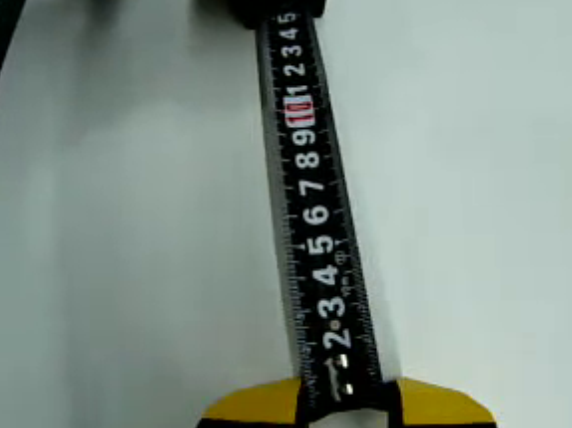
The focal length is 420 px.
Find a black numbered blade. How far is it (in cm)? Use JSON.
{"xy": [319, 259], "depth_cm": 11.9}
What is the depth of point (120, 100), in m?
0.171
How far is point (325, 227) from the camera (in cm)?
12.2
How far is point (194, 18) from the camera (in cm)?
18.7
